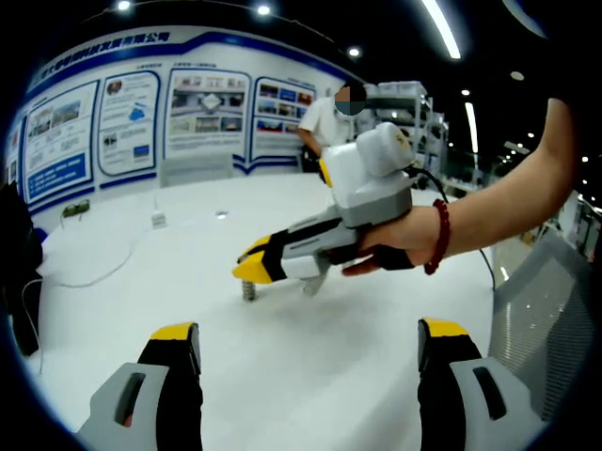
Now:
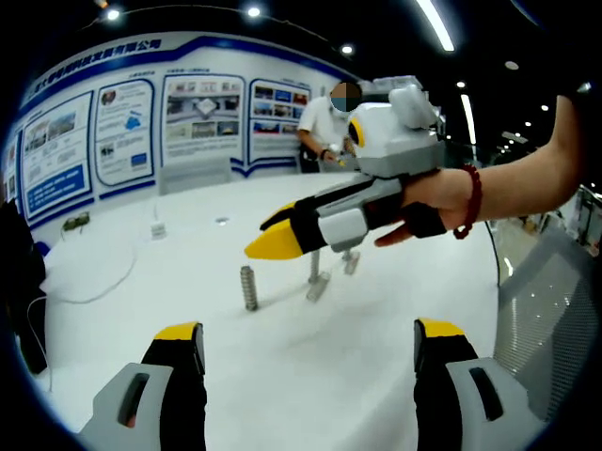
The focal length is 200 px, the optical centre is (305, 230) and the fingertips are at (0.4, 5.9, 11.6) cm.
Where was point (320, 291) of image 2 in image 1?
[317, 286]
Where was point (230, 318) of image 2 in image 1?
[227, 308]
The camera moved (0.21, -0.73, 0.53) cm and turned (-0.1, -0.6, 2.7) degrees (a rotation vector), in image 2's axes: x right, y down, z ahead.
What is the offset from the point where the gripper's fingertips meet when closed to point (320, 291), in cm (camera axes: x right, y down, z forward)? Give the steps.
Match in image 1: (317, 286)
Lens distortion: small
Corrected for the turn = (317, 286) rotated by (0.1, 0.6, -2.7) degrees = (322, 285)
Shift in y = 285 - 291 = -6 px, too small to triangulate
Estimated depth ~ 25.1 cm
Right of the camera ~ 1.9 cm
Down from the camera ~ 7.9 cm
Offset = (right, down, depth) - fingertips = (1.9, 7.9, 25.1) - (0.4, 5.9, 11.6) = (1.5, 2.0, 13.5) cm
Between the fingers? no
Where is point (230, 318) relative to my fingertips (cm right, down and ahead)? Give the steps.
Match in image 1: (227, 308)
Lens distortion: too large to triangulate
Estimated depth ~ 20.3 cm
Right of the camera ~ -8.6 cm
Down from the camera ~ 10.2 cm
Offset = (right, down, depth) - fingertips = (-8.6, 10.2, 20.3) - (0.4, 5.9, 11.6) = (-9.0, 4.3, 8.7) cm
Between the fingers? no
